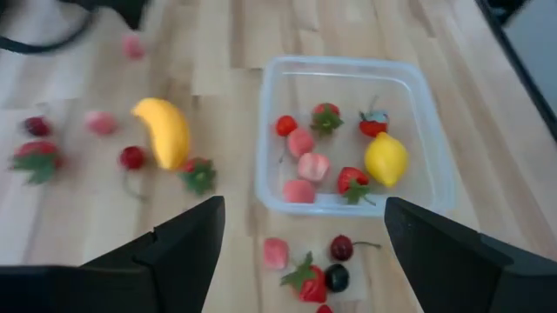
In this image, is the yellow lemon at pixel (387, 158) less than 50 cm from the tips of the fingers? Yes.
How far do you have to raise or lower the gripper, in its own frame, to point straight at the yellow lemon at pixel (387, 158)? Down 3.9 cm.
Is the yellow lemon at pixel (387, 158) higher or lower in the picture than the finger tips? Higher.
